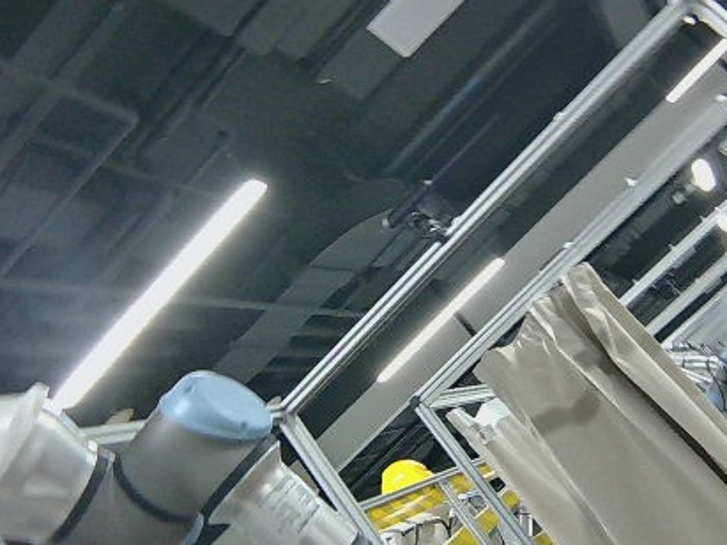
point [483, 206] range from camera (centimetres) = 157
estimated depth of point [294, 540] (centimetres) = 90
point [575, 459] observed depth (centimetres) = 205
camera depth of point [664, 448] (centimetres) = 188
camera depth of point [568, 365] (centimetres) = 207
